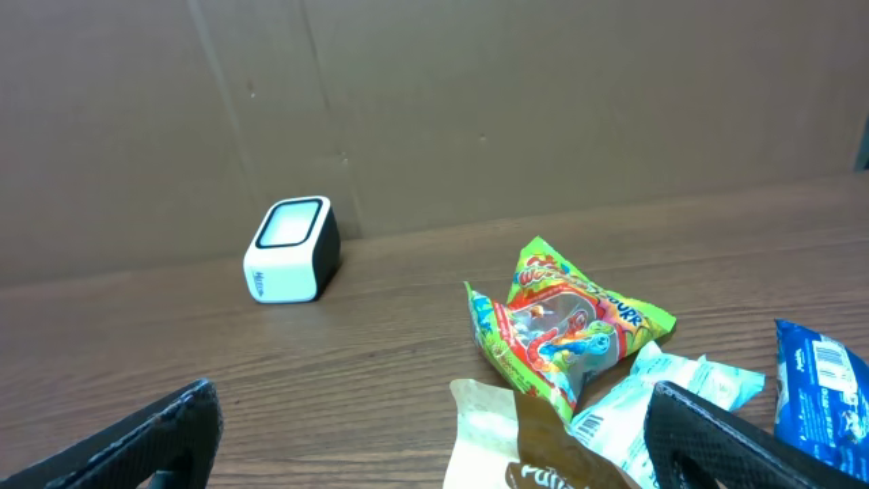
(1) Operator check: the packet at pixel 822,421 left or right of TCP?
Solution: right
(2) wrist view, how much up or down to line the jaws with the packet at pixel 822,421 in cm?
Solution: 11.8 down
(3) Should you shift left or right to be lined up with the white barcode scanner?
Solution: left
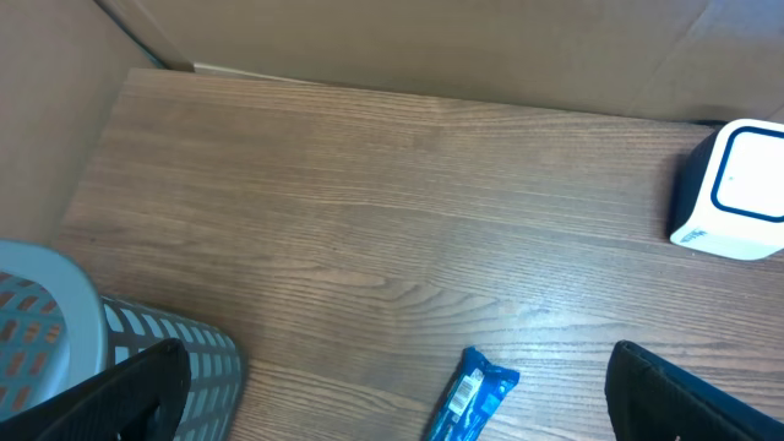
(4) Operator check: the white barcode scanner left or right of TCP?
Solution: right
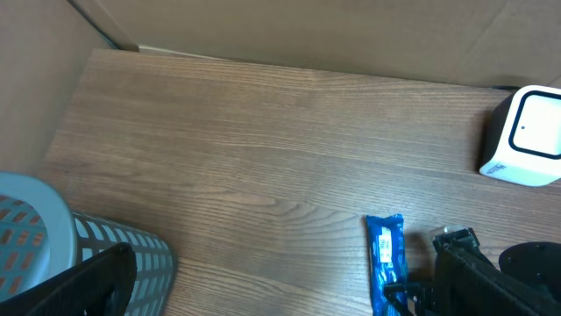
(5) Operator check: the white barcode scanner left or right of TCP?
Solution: right
